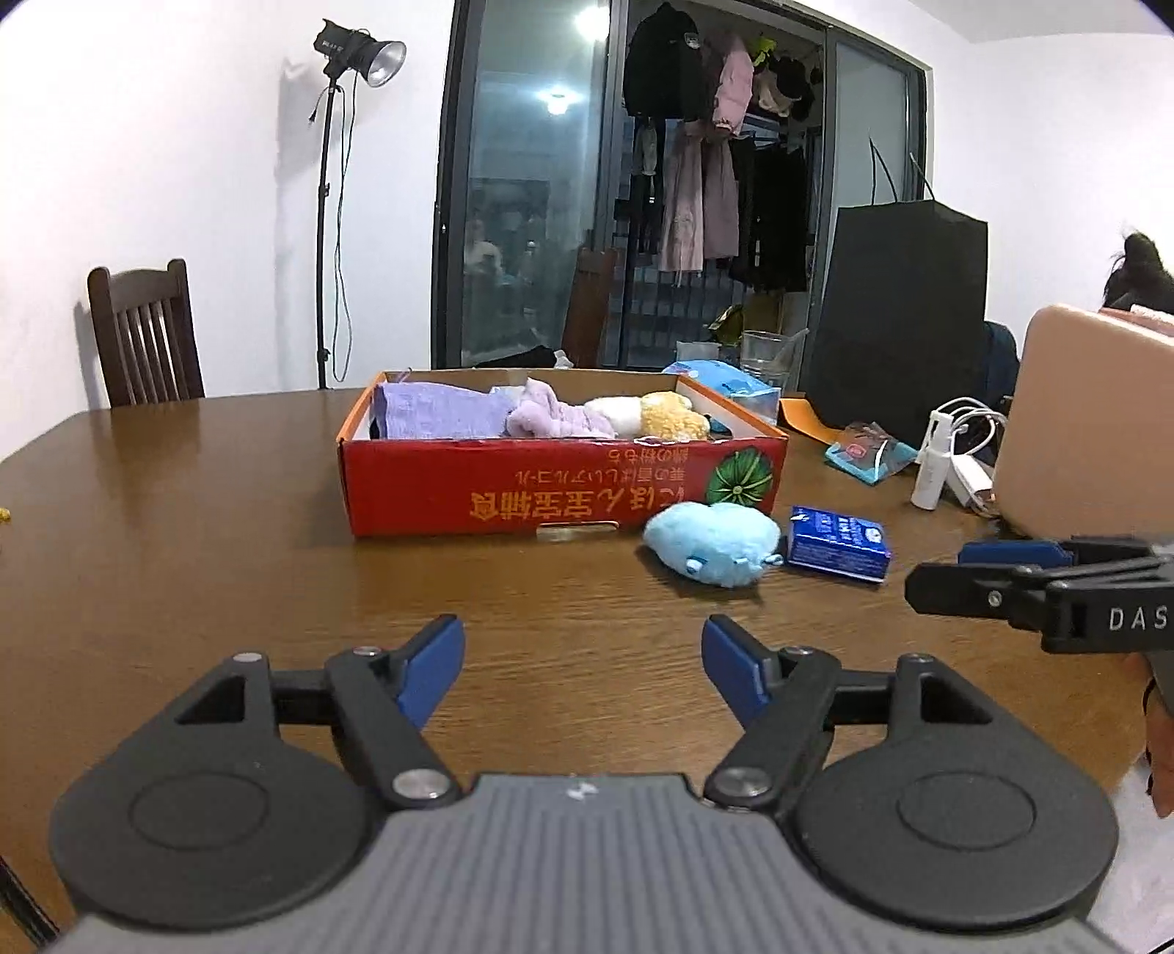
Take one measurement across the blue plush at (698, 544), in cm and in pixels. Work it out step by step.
Actual size ≈ 8.3 cm
Edge pixels: (645, 543), (776, 546)
Size in pixels = √((776 - 645)² + (546 - 543)²) = 131 px
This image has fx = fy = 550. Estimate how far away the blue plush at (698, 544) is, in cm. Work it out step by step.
Distance from the camera = focal length × actual size / size in pixels = 550 × 8.3 / 131 = 34.8 cm
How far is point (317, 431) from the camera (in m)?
0.54
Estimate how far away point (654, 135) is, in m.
2.69
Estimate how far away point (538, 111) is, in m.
1.73
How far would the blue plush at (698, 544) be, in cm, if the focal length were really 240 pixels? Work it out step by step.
Distance from the camera = focal length × actual size / size in pixels = 240 × 8.3 / 131 = 15.2 cm
